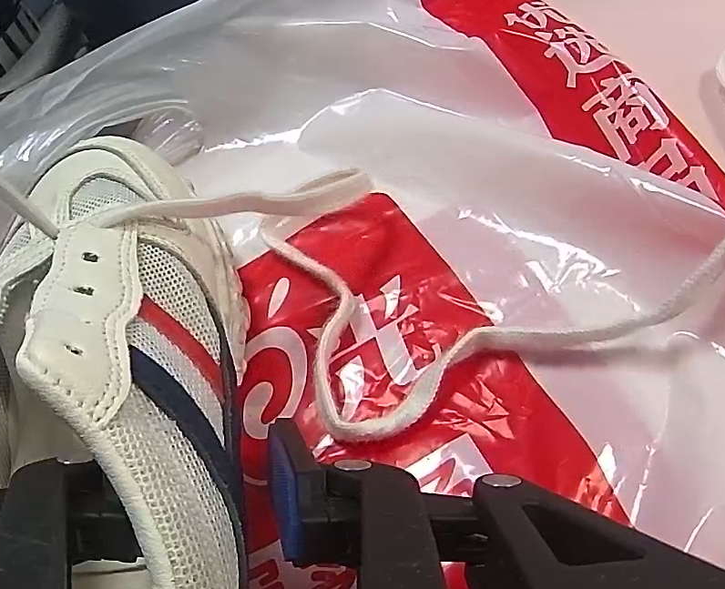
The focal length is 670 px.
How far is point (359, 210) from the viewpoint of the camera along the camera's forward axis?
222mm

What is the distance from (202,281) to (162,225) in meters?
0.018

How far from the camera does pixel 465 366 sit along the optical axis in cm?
17.8

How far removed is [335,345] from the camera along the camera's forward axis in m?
0.194

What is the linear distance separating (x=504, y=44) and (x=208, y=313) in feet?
0.466

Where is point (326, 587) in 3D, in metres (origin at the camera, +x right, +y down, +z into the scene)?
(-0.006, 0.064, 0.139)

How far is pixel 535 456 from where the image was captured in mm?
158

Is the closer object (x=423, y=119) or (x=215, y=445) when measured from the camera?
(x=215, y=445)

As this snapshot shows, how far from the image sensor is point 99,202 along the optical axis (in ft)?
0.535

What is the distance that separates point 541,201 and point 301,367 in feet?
0.281

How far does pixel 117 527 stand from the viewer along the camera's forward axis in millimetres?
90

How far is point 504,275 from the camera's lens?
19.2cm

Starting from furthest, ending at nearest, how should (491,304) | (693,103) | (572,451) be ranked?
1. (693,103)
2. (491,304)
3. (572,451)

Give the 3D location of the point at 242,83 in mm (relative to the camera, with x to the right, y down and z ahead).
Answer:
(-45, -83, 255)

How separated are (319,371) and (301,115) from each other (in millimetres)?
112

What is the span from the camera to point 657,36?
0.235 m

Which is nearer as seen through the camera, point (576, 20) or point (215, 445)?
point (215, 445)

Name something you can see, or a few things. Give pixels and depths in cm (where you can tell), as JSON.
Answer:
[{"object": "shoe", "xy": [134, 358], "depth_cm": 11.3}, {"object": "flat white woven lace", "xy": [425, 394]}, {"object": "crinkled red-and-white plastic bag", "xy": [553, 230], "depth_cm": 19.4}]
